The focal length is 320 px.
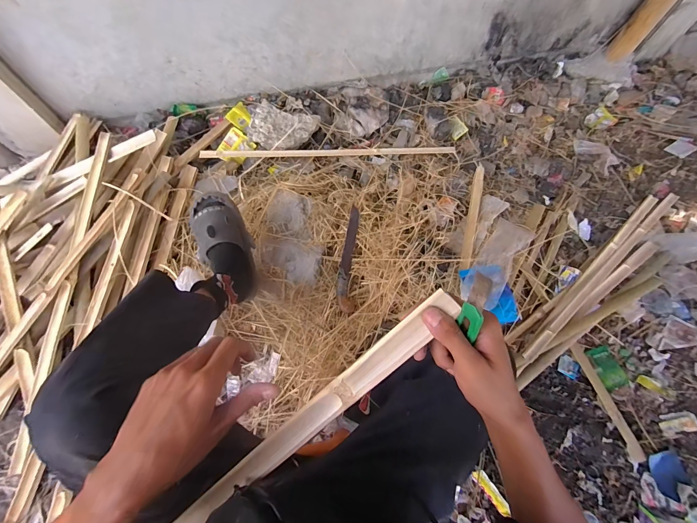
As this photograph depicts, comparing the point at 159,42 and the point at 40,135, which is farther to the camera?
the point at 40,135

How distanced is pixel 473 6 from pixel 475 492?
4.828 ft

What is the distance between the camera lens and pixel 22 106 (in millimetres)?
978

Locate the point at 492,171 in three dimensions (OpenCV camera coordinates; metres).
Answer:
(0.525, -0.328, 1.164)

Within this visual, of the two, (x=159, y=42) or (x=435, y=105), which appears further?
(x=435, y=105)

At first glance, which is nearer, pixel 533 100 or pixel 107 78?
pixel 107 78

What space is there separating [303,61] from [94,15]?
585 millimetres

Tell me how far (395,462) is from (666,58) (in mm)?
1931

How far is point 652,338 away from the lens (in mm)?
933

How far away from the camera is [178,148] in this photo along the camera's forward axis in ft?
3.668

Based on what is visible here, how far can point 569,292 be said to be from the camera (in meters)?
0.954

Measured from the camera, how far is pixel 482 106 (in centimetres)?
127.9

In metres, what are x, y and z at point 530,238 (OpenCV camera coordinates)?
(0.545, -0.069, 0.958)

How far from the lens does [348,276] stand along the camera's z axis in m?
0.886

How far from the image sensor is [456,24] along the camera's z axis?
1.136m

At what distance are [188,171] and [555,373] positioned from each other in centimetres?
128.9

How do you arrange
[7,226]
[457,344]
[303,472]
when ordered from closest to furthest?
1. [457,344]
2. [303,472]
3. [7,226]

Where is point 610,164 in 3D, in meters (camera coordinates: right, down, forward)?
(0.950, -0.353, 1.160)

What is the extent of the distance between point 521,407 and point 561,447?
0.742m

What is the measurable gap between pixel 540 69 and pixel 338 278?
126.6 centimetres

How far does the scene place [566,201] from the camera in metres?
1.093

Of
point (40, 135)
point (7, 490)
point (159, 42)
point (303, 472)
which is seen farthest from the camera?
point (40, 135)

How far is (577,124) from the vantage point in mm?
1270
